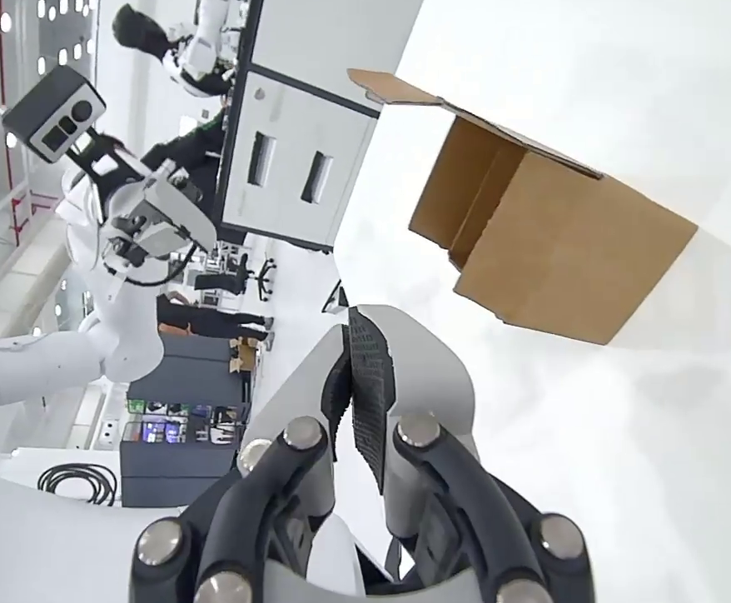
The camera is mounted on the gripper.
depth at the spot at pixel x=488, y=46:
0.388 metres.
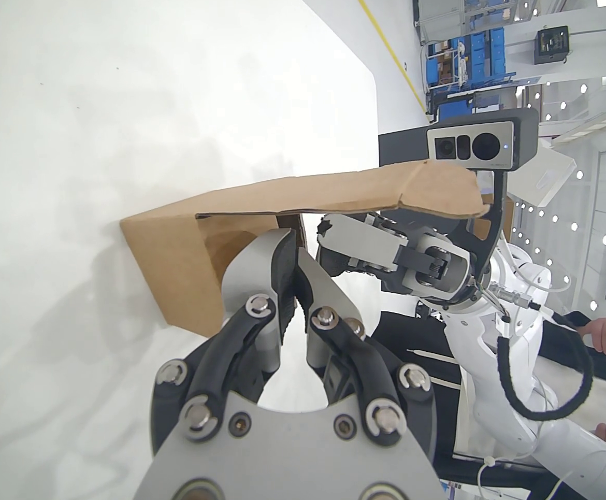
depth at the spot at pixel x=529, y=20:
4.766 metres.
